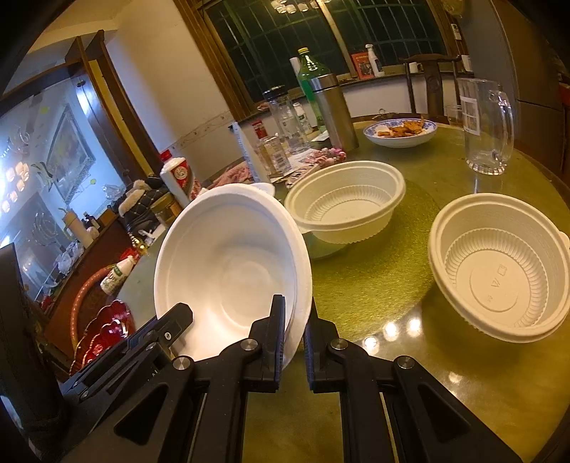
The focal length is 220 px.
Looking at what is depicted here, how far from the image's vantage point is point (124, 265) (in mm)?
502

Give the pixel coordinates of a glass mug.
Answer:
(486, 125)

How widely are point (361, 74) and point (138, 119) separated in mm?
1755

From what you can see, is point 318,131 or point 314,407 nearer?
point 314,407

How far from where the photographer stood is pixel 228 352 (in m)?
0.074

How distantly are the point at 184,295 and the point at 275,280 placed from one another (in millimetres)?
78

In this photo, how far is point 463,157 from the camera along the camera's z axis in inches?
12.36

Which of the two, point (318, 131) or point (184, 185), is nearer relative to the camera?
point (184, 185)

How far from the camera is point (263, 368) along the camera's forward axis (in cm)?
7.1

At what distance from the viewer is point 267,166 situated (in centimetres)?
47.1

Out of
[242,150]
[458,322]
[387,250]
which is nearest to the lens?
[458,322]

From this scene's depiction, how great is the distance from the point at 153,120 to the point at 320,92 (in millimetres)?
1867

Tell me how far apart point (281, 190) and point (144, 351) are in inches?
15.19

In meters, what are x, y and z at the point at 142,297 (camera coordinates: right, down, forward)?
(-0.300, 0.105, 0.360)

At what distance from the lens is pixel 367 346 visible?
6.97 inches

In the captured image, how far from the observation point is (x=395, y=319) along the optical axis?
0.559 ft

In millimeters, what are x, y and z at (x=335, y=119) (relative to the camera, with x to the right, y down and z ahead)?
(100, -282, 426)

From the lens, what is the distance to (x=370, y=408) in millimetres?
47
